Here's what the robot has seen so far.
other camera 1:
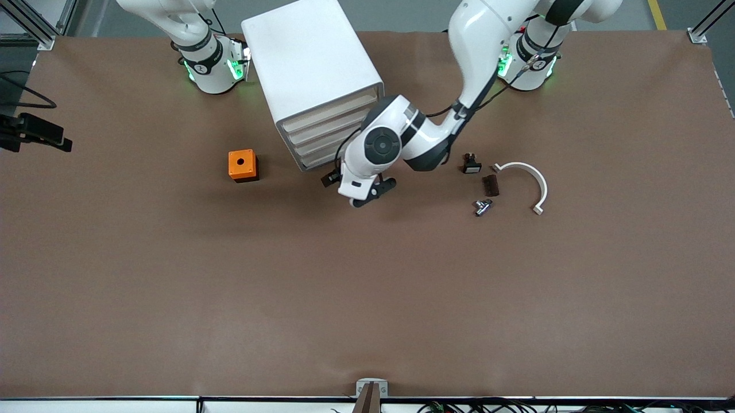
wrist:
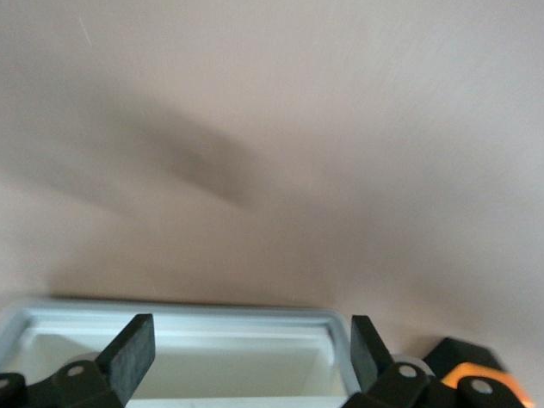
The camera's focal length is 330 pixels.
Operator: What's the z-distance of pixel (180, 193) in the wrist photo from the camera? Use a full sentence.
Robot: Measured from the camera, pixel (180, 193) in the wrist photo is 9.7 in away.
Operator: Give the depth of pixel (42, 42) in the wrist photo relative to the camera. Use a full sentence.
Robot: Pixel (42, 42) in the wrist photo lies at roughly 7.4 in from the camera.
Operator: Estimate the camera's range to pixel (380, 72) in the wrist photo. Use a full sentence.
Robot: Pixel (380, 72) in the wrist photo lies at roughly 8.4 in from the camera.
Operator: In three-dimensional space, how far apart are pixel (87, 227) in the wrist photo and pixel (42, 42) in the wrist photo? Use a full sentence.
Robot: The estimated distance from pixel (42, 42) in the wrist photo to pixel (87, 227) in the wrist photo is 5.0 in.
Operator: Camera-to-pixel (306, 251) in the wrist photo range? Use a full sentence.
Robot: Measured from the camera, pixel (306, 251) in the wrist photo is 11.2 in away.
